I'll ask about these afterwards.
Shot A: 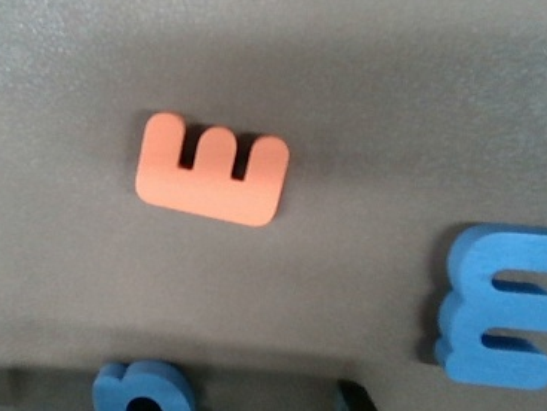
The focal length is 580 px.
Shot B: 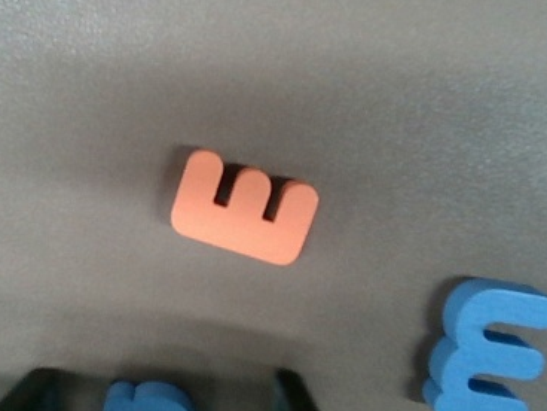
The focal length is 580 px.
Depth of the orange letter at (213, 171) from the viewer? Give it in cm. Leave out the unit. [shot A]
13
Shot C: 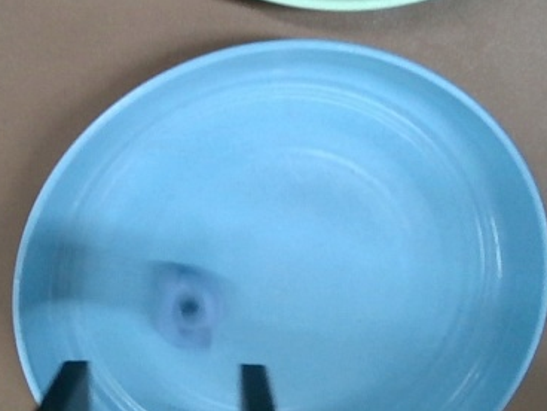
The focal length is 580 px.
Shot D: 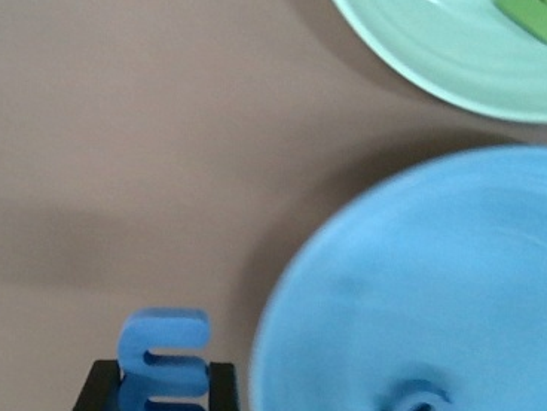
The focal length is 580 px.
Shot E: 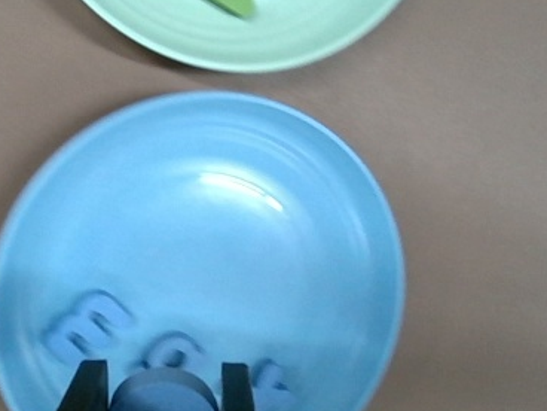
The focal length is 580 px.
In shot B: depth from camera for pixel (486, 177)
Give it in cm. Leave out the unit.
15
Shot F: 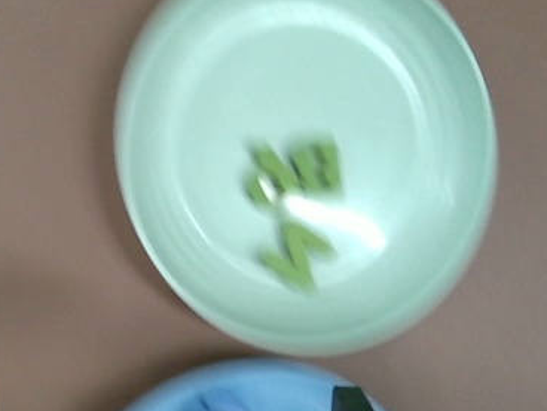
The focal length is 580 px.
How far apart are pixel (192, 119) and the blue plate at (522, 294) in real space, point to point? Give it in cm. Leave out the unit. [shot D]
16
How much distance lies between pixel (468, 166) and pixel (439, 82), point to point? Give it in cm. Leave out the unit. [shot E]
5
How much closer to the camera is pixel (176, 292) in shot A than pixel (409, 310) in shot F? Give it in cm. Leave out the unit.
17
